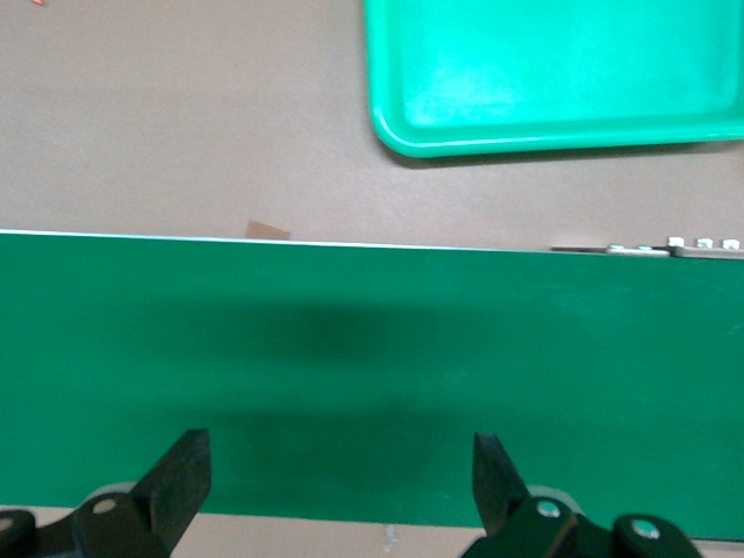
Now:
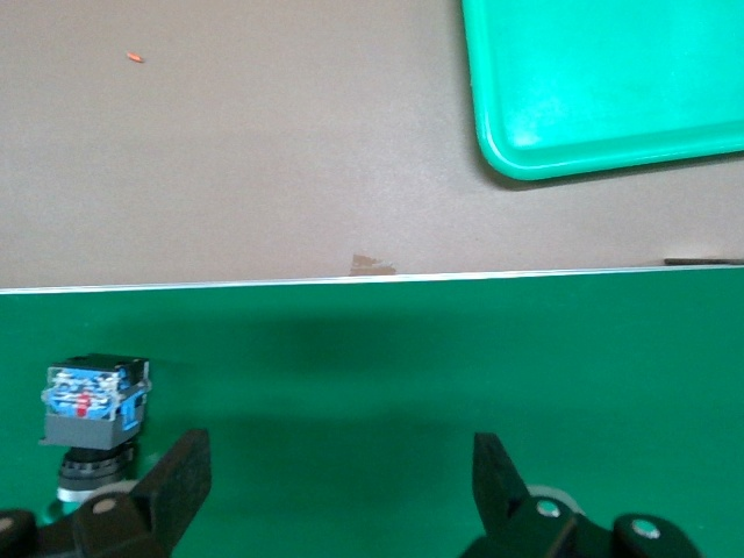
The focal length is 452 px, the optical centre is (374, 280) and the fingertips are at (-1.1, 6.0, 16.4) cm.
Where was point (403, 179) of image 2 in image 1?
[302, 148]
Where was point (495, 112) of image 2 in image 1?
[389, 87]
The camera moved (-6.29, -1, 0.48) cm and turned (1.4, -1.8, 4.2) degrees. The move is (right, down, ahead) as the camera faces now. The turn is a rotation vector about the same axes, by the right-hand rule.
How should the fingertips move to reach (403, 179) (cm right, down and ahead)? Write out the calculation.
In image 1: (302, 148)
Lens distortion: small
With the camera's turn undone = (302, 148) rotated by (-1.4, 1.8, -4.2) degrees = (308, 166)
Parallax in x = 308 - 403 = -95 px
Pixels from centre = 308 - 374 = -66 px
Depth = (focal length * move right - pixels from centre * move ahead) / parallax = (452 * (-6.29) - (-66) * 0.48) / (-95) = (-2843.08 - (-31.68)) / (-95) = -2811.4 / (-95) = 29.6 cm
Right of the camera = (x - centre x) * depth / focal length = (403 - 374) * 29.6 / 452 = 1.9 cm
Down from the camera = (y - centre y) * depth / focal length = (179 - 280) * 29.6 / 452 = -6.6 cm
From the fingertips = (right, down, depth) - fingertips = (1.9, -6.6, 29.6) - (-1.1, 6.0, 16.4) = (3.0, -12.6, 13.2) cm
Between the fingers? no
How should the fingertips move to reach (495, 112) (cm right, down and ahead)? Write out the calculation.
In image 1: (389, 87)
Lens distortion: small
With the camera's turn undone = (389, 87) rotated by (-1.4, 1.8, -4.2) degrees = (389, 99)
Parallax in x = 389 - 495 = -106 px
Pixels from centre = 389 - 374 = 15 px
Depth = (focal length * move right - pixels from centre * move ahead) / parallax = (452 * (-6.29) - 15 * 0.48) / (-106) = (-2843.08 - 7.2) / (-106) = -2850.28 / (-106) = 26.9 cm
Right of the camera = (x - centre x) * depth / focal length = (495 - 374) * 26.9 / 452 = 7.2 cm
Down from the camera = (y - centre y) * depth / focal length = (112 - 280) * 26.9 / 452 = -10.0 cm
From the fingertips = (right, down, depth) - fingertips = (7.2, -10.0, 26.9) - (-1.1, 6.0, 16.4) = (8.3, -16.0, 10.5) cm
Between the fingers? no
